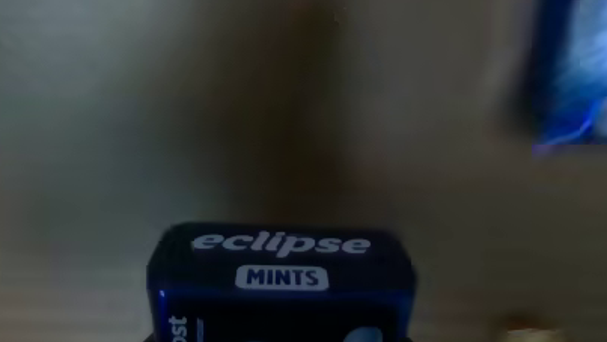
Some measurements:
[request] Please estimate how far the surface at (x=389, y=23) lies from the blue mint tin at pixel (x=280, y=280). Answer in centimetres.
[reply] Roughly 8.3 centimetres.
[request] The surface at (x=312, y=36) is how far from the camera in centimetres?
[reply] Roughly 12.3 centimetres.
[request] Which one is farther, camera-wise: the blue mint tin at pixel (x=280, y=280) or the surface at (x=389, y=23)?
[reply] The surface at (x=389, y=23).
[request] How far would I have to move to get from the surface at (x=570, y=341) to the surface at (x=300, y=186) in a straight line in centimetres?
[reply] Roughly 10.3 centimetres.
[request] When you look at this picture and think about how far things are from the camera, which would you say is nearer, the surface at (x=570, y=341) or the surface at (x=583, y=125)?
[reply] The surface at (x=583, y=125).
